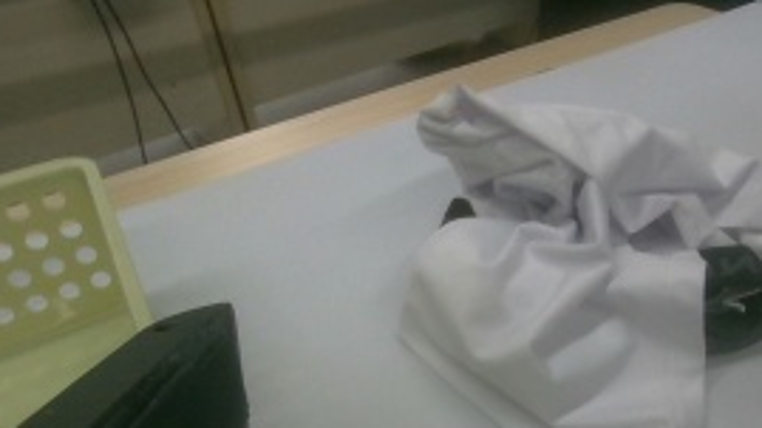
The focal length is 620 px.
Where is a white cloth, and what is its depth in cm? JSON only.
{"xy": [553, 321], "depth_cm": 24.3}
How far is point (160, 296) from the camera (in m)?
0.33
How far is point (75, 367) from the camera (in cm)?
29.2
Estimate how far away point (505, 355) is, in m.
0.24
